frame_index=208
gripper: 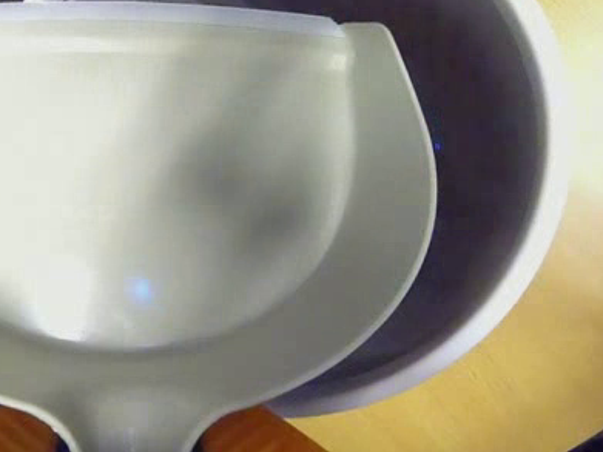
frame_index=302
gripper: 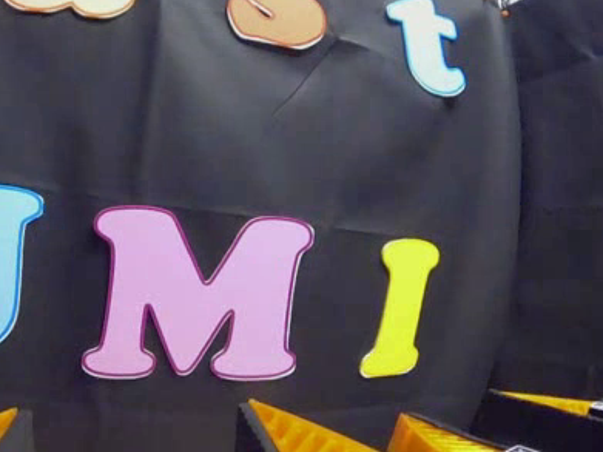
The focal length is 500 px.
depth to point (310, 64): 0.687 meters
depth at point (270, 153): 0.647 meters
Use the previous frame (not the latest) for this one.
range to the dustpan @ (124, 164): 0.131 meters
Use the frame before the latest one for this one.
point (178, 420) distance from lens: 0.109 meters
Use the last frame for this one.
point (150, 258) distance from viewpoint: 0.588 meters
